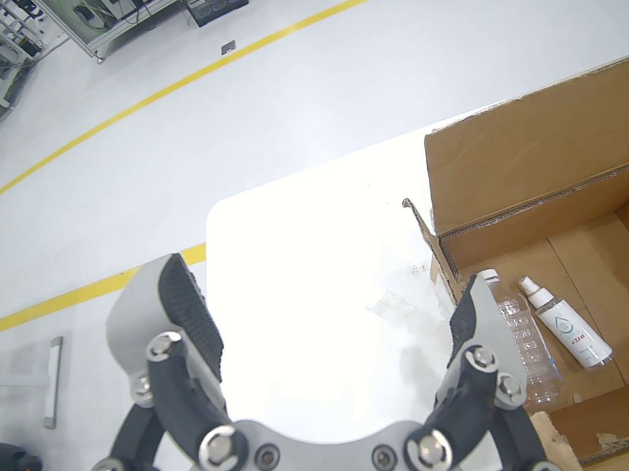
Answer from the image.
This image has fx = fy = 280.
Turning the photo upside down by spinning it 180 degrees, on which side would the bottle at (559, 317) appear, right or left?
left
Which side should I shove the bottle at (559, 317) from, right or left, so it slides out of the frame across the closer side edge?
left
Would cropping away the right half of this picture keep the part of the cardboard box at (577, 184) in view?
no
